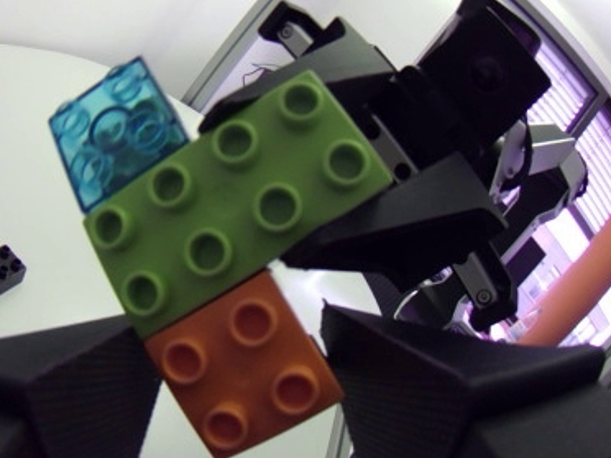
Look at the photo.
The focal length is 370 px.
Check which of pixel x=395, y=9 and the orange brick at x=248, y=360 is farther from the camera.
pixel x=395, y=9
How far is the orange brick at x=248, y=360 from the long green brick at x=238, y=194 in cm?
3.3
Pixel x=165, y=391 vs the long green brick at x=238, y=194: is the first one nearer the camera?
No.
Which is the more distant of pixel x=184, y=12 and pixel x=431, y=23?
pixel x=431, y=23
What's the distance from my viewpoint to pixel x=291, y=220 in cm?
7.1
